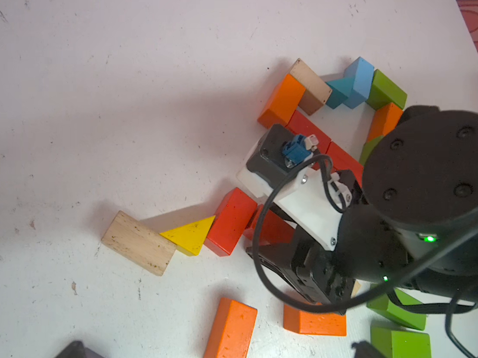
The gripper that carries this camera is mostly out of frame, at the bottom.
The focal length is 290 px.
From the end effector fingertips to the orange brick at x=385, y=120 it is 0.41 metres.
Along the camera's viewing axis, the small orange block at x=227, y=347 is 0.26 metres out.
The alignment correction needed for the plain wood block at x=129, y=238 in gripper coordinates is 0.07 metres left and 0.06 metres down.
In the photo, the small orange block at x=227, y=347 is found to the right of the gripper.
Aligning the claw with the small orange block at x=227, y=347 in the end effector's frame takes 0.01 metres right and 0.14 metres down.
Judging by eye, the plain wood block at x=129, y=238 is 0.25 metres from the camera.
